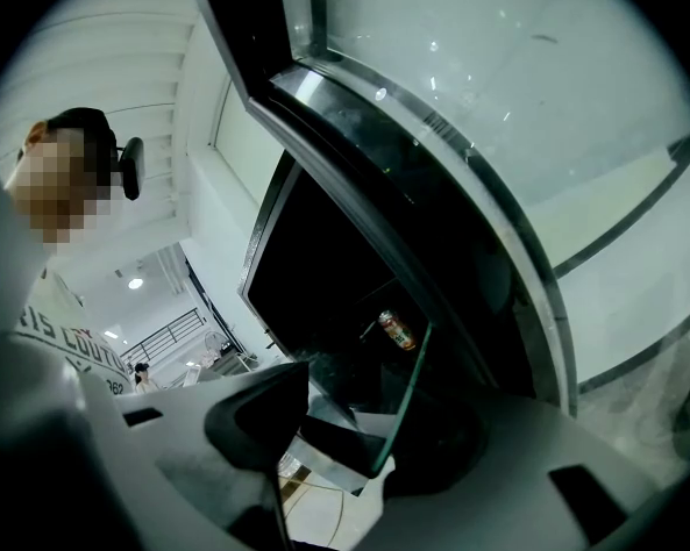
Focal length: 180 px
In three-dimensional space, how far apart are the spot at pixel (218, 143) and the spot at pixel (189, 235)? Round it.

The distance from the spot at pixel (218, 143) to the spot at pixel (189, 235) is 1.22 m.

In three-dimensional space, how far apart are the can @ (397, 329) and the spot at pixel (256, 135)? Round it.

The distance from the can @ (397, 329) to the spot at pixel (256, 135) is 1.22 m.

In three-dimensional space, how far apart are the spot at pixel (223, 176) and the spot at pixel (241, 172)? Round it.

The distance from the spot at pixel (223, 176) to the spot at pixel (241, 172) is 0.15 m.

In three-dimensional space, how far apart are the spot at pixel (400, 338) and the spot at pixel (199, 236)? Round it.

The distance from the spot at pixel (400, 338) to the spot at pixel (199, 236) is 2.04 m.

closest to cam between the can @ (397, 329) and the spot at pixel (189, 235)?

Between the can @ (397, 329) and the spot at pixel (189, 235), the one that comes first in depth is the can @ (397, 329).

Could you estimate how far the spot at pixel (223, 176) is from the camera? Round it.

The spot at pixel (223, 176) appears at a camera distance of 1.01 m.

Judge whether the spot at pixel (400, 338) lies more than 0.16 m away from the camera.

Yes

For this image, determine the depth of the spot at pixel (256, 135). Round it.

The spot at pixel (256, 135) appears at a camera distance of 0.80 m.

